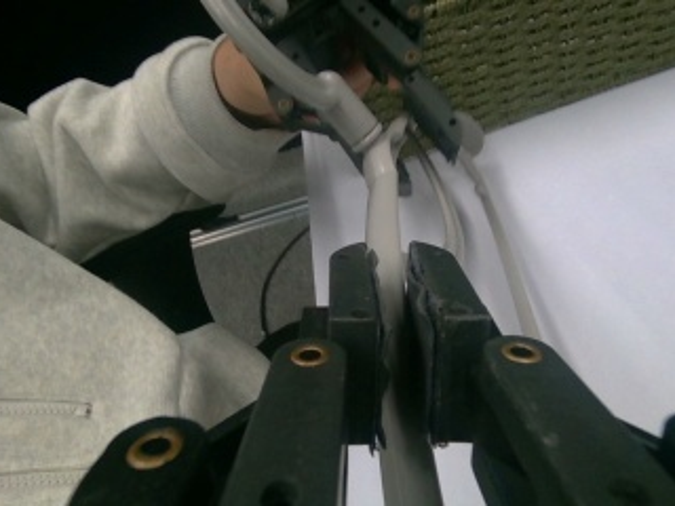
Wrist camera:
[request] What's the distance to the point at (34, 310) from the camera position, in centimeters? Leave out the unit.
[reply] 28.0
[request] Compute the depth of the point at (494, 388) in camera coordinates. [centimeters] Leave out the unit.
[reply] 6.4
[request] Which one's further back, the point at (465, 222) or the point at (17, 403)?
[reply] point at (465, 222)
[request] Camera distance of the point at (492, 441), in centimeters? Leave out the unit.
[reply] 7.0
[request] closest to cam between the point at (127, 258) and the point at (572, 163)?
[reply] point at (572, 163)
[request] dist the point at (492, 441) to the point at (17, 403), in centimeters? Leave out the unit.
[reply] 26.7
